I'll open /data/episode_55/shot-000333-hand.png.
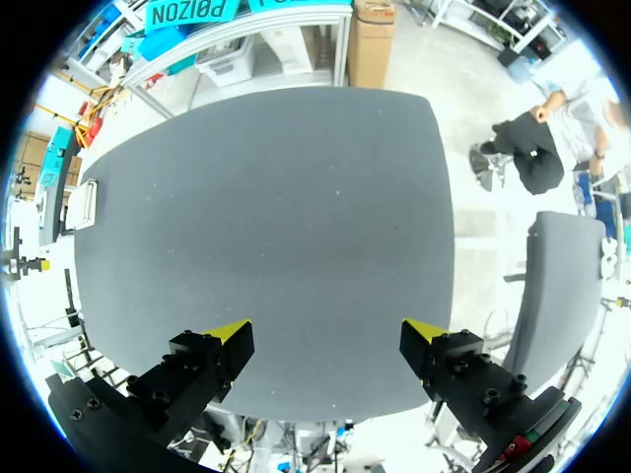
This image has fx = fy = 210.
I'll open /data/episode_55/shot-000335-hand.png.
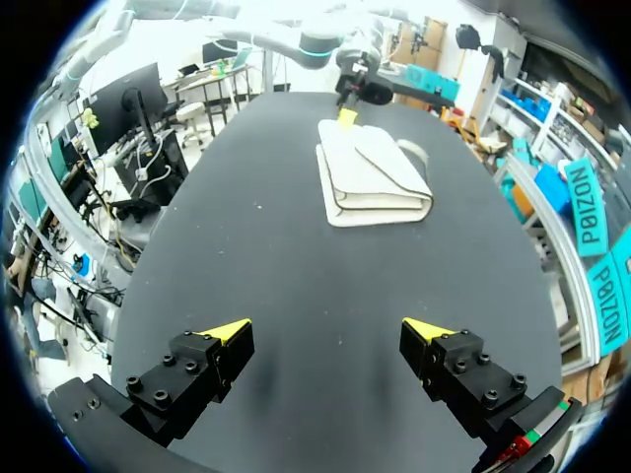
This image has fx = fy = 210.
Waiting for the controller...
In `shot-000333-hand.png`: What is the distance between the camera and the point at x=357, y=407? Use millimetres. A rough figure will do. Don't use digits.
three hundred thirty-three millimetres

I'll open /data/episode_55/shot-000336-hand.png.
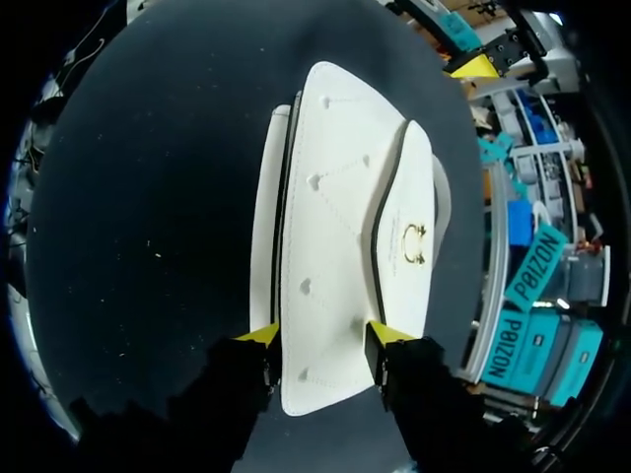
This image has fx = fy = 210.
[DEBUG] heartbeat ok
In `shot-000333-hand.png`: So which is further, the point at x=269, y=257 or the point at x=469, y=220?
the point at x=469, y=220

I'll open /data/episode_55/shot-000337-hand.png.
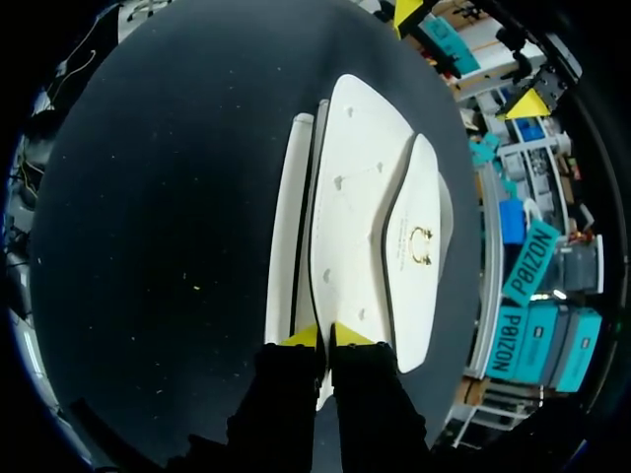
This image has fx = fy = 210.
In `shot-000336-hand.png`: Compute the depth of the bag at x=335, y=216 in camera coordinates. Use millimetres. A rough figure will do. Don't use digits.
one hundred two millimetres

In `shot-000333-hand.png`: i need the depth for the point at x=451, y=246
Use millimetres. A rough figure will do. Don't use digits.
three hundred thirty-four millimetres

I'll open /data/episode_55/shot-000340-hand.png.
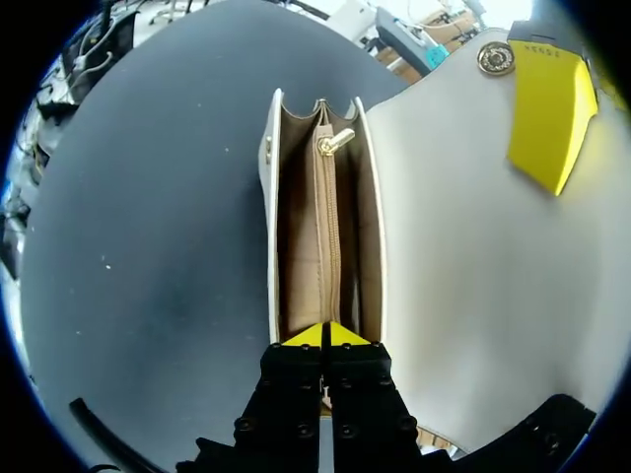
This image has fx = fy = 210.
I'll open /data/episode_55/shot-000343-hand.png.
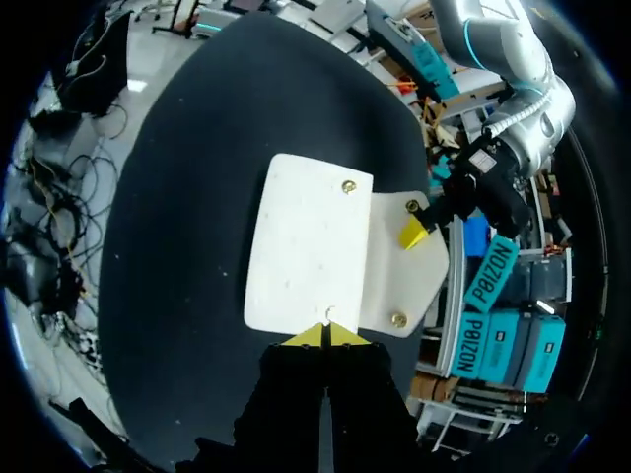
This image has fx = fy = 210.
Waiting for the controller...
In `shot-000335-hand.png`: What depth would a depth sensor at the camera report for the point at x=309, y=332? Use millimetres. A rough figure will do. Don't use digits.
one hundred eighty-four millimetres

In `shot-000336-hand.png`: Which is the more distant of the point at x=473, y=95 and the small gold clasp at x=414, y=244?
the point at x=473, y=95

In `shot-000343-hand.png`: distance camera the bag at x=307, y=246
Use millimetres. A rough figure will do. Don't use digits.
two hundred twenty-seven millimetres

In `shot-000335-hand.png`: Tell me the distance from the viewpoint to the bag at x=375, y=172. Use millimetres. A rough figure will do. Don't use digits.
two hundred thirty-eight millimetres

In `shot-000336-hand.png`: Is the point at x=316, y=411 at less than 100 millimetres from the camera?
no

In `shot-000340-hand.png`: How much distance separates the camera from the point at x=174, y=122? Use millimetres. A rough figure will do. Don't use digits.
one hundred forty-six millimetres

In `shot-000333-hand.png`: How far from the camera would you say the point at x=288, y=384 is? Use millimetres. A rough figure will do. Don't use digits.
three hundred thirty-two millimetres

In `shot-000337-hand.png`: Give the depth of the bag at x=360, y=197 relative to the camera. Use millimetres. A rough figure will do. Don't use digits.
one hundred fifteen millimetres

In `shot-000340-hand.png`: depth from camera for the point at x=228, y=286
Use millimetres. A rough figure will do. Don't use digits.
one hundred seventy-one millimetres

